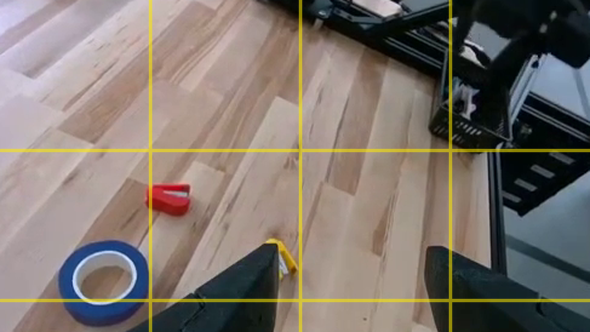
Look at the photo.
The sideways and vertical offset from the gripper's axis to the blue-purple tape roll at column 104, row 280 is 18.3 centimeters to the left and 11.3 centimeters down.
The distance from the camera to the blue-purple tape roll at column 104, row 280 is 31.5 centimeters.
